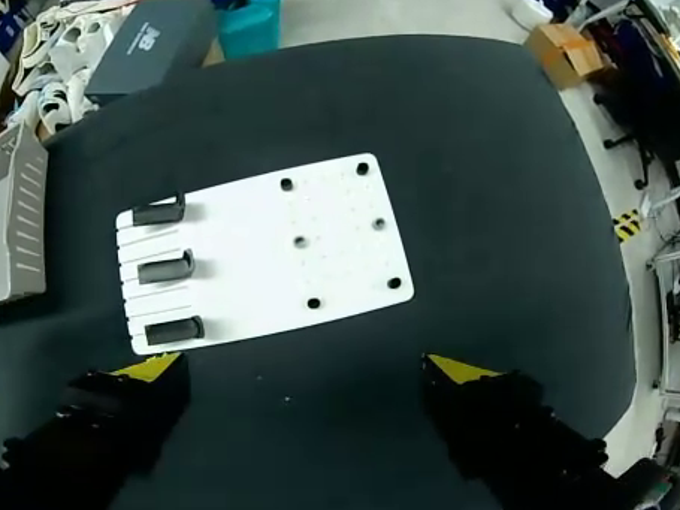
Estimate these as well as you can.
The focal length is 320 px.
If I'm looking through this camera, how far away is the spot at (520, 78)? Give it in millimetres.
Roughly 388mm.
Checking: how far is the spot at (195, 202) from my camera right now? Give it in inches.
Roughly 11.9in.
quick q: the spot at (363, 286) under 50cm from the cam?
Yep.
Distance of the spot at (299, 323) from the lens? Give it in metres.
Roughly 0.294m.
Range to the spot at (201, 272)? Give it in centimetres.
Roughly 29.1cm.
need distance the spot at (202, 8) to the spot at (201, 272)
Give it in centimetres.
Roughly 65.0cm.
